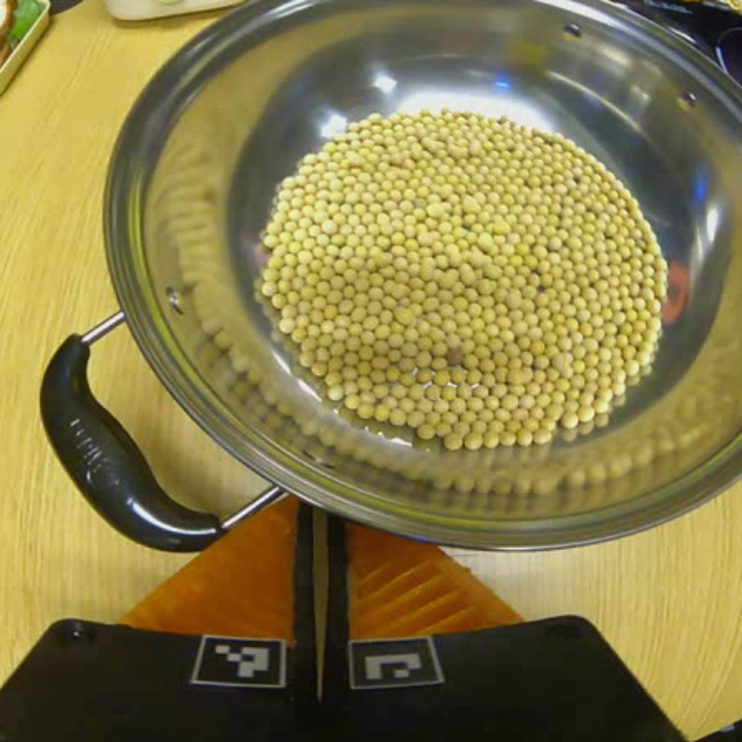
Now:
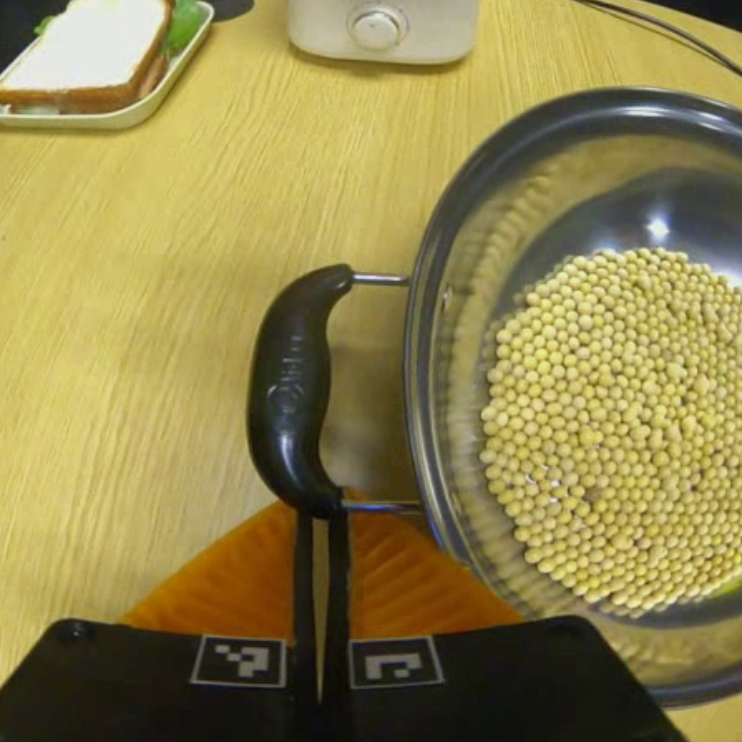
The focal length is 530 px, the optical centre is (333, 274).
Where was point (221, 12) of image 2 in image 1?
[59, 4]
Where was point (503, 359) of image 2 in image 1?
[274, 223]
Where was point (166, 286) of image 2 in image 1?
[8, 217]
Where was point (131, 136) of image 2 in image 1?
out of view
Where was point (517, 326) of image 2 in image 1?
[286, 195]
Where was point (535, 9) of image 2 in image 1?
out of view
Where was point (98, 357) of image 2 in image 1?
out of view
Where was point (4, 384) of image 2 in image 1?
out of view
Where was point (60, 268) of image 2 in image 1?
out of view
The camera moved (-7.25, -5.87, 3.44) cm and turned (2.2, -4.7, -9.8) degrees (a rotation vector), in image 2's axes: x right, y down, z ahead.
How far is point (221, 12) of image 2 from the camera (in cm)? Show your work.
Same point in image 1: (59, 4)
Lens distortion: too large to triangulate
Estimated depth ~ 36.5 cm
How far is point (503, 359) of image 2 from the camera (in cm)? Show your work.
Same point in image 1: (274, 223)
Lens distortion: too large to triangulate
Estimated depth ~ 20.7 cm
